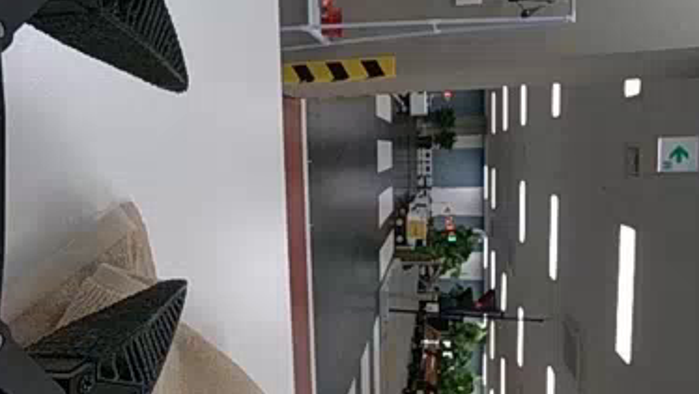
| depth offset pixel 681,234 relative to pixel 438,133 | -28.7 feet |
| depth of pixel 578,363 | 16.4 feet |
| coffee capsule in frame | nope |
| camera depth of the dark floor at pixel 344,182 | 14.6 feet |
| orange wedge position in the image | no orange wedge in view |
